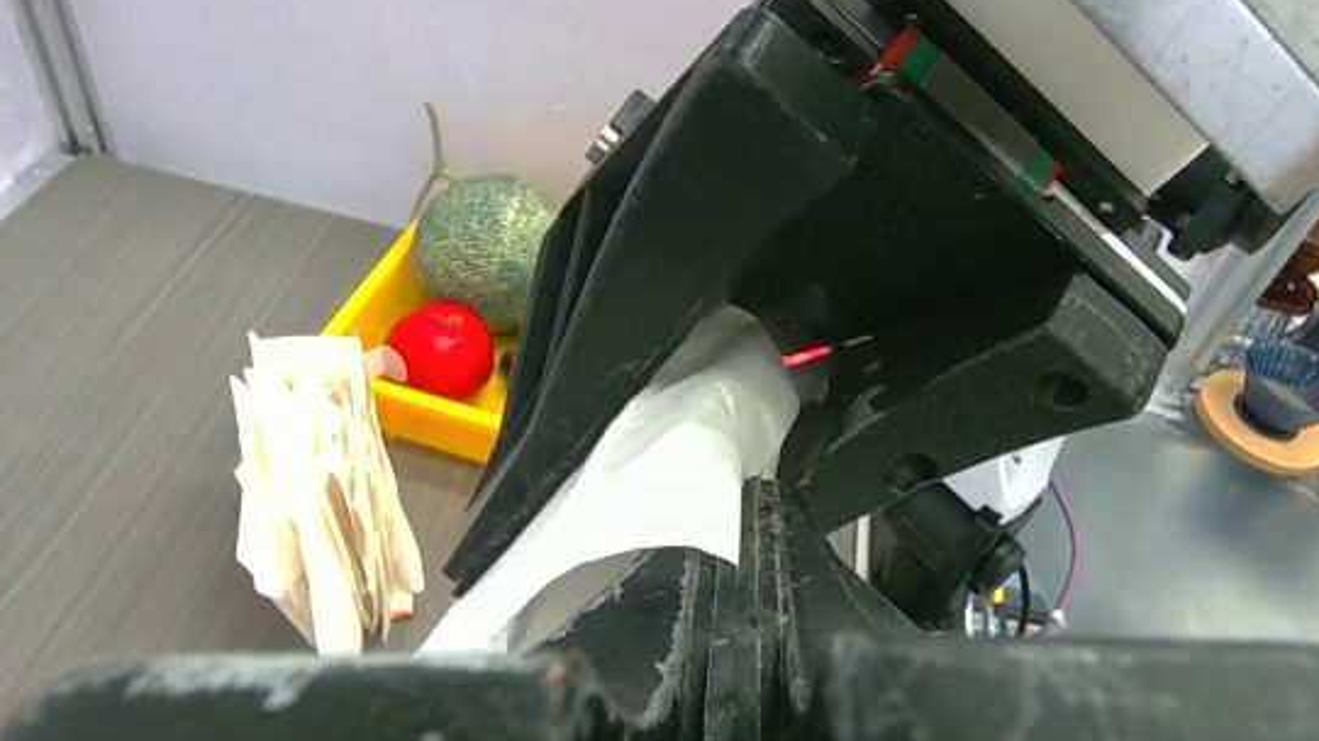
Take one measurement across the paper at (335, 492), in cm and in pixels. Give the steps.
Actual size ≈ 7.8 cm
Endpoints: (243, 496), (396, 491)
Size in the image = √((396 − 243)² + (496 − 491)²) = 153 px
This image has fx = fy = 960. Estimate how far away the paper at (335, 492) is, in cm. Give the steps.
Depth = focal length × actual size / size in the image = 960 × 7.8 / 153 = 48.9 cm
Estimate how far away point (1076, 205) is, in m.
0.143
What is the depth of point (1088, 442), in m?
0.841
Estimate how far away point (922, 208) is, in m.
0.145
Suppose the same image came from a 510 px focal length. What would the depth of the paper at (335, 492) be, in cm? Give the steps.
Depth = focal length × actual size / size in the image = 510 × 7.8 / 153 = 26.0 cm
